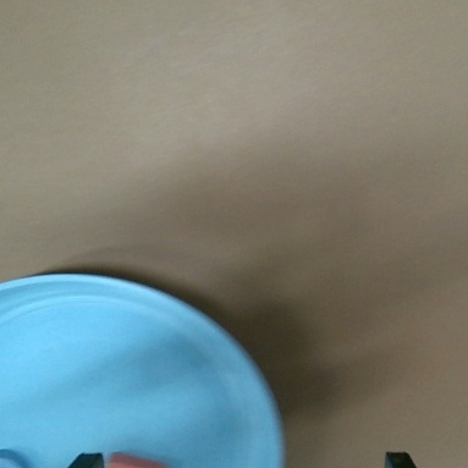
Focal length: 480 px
<question>For the quickest grab of the blue plate @ (78, 353), should the gripper parked at the right or left edge of the picture be used?</question>
<answer>left</answer>
<question>Suppose the right side of the image were blacked out. Would the part of the blue plate @ (78, 353) be hidden?</question>
<answer>no</answer>
